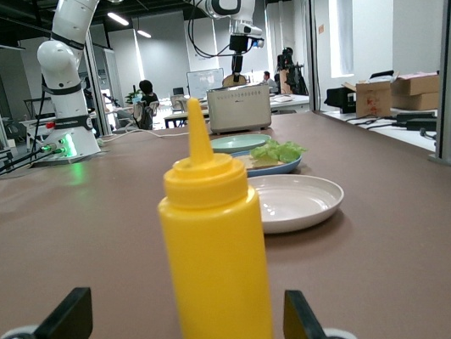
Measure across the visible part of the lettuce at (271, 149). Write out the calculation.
Physical size ≈ 10.1 cm
Edges: (254, 148), (302, 153)
Size in the image = √((302 - 254)² + (153 - 148)²) = 48 px
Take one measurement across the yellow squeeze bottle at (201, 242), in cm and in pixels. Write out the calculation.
Physical size ≈ 4.5 cm
Edges: (166, 247), (263, 234)
Size in the image = √((263 - 166)² + (247 - 234)²) = 98 px
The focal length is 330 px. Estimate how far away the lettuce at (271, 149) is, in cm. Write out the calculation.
Distance = focal length · physical size / size in the image = 330 · 10.1 / 48 = 69.4 cm
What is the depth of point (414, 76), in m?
1.353
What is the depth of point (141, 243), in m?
0.435
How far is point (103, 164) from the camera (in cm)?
101.0
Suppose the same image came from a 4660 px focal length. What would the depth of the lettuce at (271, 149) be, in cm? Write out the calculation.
Distance = focal length · physical size / size in the image = 4660 · 10.1 / 48 = 980.5 cm
